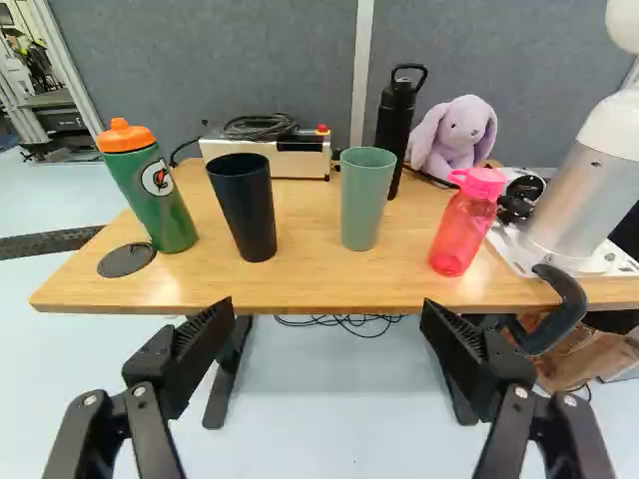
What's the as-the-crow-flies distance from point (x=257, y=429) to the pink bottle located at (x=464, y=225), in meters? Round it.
0.88 m.
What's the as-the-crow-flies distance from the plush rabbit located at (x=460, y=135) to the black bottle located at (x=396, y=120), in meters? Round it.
0.20 m.
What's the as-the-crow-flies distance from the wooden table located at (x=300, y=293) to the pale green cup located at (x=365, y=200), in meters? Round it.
0.18 m.
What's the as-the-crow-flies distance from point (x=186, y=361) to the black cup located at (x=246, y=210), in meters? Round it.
0.27 m.
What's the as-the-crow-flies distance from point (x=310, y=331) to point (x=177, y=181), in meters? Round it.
0.75 m.
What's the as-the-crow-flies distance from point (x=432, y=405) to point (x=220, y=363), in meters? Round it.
0.78 m.
